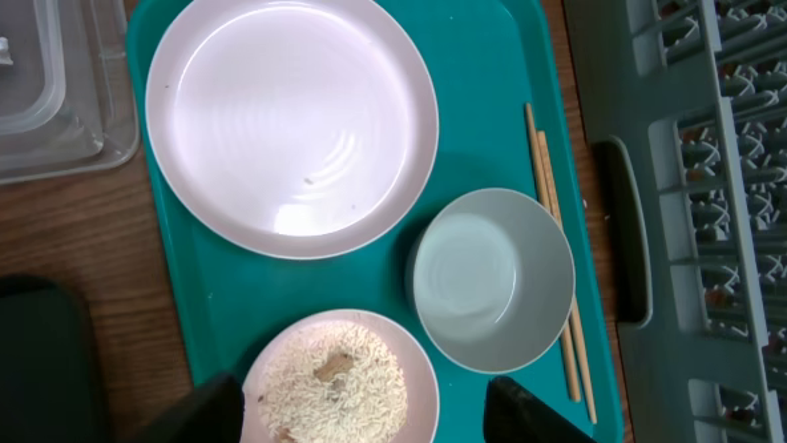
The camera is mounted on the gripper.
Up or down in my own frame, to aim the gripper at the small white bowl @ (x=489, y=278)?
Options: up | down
down
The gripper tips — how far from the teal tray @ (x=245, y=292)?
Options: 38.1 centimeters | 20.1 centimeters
20.1 centimeters
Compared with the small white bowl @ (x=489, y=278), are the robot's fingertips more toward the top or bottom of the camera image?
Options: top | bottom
bottom
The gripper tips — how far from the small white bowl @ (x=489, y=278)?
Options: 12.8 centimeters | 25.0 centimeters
25.0 centimeters
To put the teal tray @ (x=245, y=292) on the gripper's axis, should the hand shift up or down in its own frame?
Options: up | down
down
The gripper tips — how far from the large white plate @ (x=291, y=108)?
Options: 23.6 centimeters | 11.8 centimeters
23.6 centimeters
